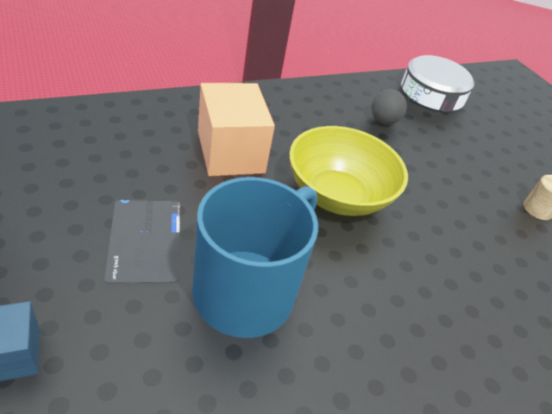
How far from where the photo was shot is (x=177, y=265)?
0.376 m

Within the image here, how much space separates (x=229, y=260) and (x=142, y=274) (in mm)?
109

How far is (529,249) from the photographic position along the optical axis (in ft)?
1.492

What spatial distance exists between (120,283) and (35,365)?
0.263 feet

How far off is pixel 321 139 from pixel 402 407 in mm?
256

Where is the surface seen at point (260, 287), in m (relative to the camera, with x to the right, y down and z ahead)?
(-0.009, 0.050, 0.300)

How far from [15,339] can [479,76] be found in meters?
0.665

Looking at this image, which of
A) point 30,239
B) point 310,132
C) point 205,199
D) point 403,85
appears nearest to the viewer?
point 205,199

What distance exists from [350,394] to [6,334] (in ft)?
0.717

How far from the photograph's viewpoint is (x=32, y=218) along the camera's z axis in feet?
1.268

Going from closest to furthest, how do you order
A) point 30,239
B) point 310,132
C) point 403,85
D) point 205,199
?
point 205,199
point 30,239
point 310,132
point 403,85

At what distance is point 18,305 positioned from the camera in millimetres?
296

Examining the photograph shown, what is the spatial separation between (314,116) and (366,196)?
136 mm

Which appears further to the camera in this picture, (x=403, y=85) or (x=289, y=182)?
(x=403, y=85)

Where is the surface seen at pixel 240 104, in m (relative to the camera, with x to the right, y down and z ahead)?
(-0.033, -0.095, 0.447)

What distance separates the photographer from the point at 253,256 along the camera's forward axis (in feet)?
1.280

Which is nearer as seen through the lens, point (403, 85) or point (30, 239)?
point (30, 239)

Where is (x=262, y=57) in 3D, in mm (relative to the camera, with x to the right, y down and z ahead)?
(-46, -519, 1677)

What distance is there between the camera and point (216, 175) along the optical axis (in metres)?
0.457

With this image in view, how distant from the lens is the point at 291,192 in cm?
33.5

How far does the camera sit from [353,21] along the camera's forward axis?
2413 mm

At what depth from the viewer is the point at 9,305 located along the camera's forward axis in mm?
295

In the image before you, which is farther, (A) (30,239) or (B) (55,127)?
(B) (55,127)
